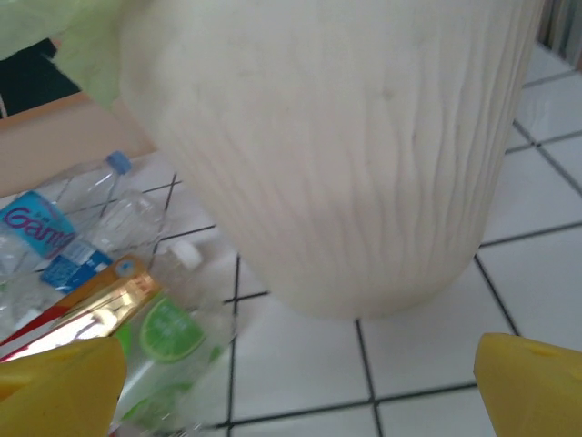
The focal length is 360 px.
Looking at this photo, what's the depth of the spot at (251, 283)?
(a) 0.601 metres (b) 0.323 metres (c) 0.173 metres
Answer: b
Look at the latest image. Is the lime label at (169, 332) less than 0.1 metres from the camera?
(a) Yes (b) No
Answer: b
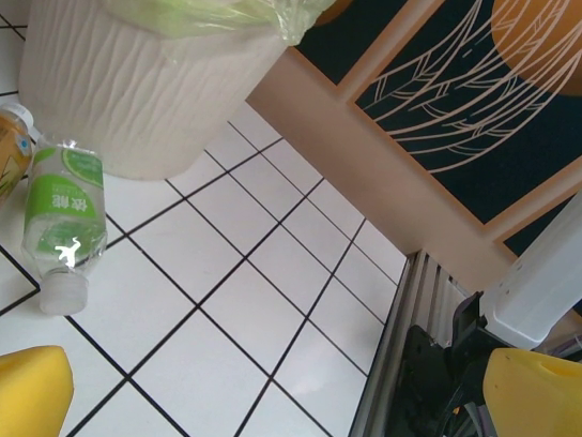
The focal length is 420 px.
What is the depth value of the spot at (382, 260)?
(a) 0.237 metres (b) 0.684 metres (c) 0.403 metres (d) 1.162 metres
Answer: b
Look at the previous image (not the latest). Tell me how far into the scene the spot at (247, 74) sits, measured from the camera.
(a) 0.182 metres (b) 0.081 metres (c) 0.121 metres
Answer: c
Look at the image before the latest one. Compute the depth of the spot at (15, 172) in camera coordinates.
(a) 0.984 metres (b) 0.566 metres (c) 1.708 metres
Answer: b
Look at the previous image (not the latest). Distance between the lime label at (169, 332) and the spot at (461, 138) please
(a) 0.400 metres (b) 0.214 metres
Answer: b
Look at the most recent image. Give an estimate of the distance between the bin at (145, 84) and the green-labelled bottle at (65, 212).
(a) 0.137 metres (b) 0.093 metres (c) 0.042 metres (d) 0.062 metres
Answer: a
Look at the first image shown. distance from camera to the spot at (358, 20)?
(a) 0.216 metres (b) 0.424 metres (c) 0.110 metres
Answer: c
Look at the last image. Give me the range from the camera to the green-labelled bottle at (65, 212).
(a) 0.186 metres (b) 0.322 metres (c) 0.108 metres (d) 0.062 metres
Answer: b
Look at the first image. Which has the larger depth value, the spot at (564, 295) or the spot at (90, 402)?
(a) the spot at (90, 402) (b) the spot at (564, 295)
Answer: b
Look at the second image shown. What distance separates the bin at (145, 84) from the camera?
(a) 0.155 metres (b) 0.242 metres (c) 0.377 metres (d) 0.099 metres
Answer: c
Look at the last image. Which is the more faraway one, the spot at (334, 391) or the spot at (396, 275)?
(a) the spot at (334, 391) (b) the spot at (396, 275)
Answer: b
